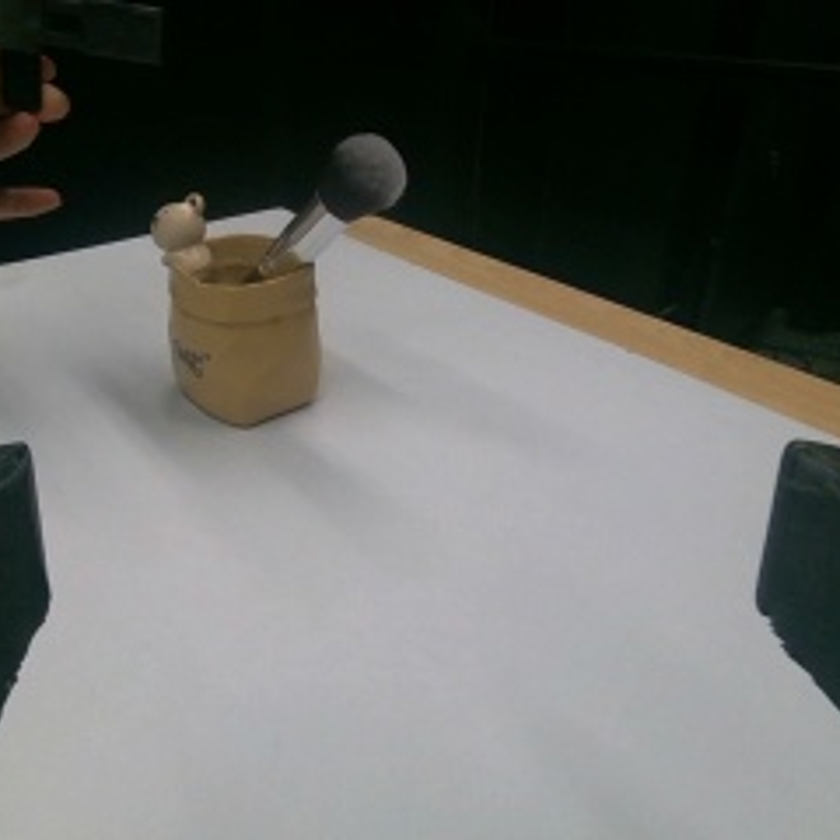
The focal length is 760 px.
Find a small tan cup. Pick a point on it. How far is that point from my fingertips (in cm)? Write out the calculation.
Where the fingertips would meet: at (391, 464), depth ≈ 11.2 cm
Small tan cup: at (243, 323), depth ≈ 35.9 cm
Ahead = object depth - fingertip depth = 35.9 - 11.2 = 24.7 cm
Right of the fingertips ≈ -5.0 cm
Down from the fingertips ≈ -5.2 cm
Straight-line distance = √(ahead² + right² + down²) = √(24.7² + (-5.0)² + (-5.2)²) = 25.7 cm
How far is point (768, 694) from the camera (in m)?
0.243
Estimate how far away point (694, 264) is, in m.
1.526
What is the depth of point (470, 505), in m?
0.330
